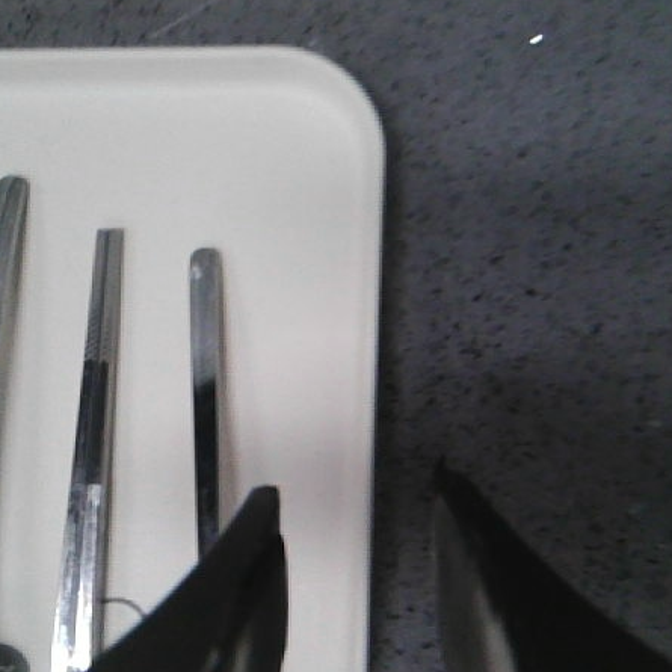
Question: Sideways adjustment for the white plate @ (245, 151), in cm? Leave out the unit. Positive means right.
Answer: -3.5

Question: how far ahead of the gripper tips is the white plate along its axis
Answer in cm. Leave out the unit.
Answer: 13.7

